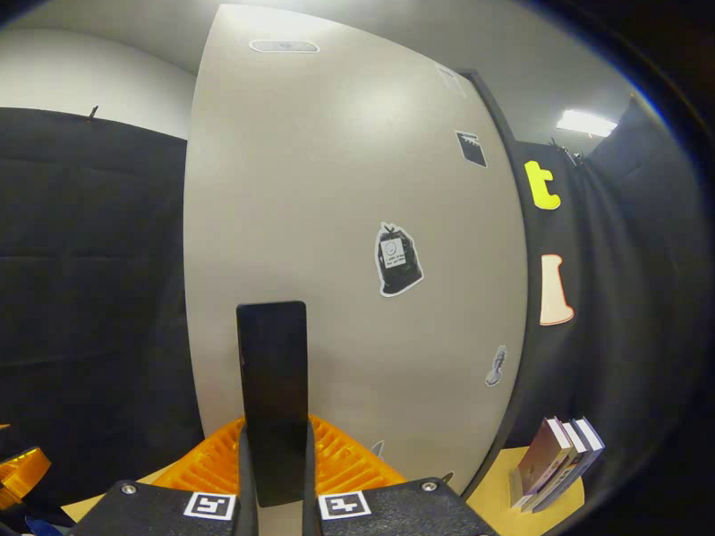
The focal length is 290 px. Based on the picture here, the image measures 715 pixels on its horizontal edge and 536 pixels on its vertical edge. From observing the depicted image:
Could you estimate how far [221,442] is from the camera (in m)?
0.088

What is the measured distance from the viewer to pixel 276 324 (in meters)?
0.116

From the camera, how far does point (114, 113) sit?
865 millimetres

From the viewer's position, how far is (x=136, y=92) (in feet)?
3.334

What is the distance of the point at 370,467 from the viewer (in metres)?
0.082

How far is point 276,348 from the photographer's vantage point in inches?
4.51

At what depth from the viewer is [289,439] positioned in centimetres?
11.0

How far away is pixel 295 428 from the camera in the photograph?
0.112 metres

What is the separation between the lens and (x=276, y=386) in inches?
4.39
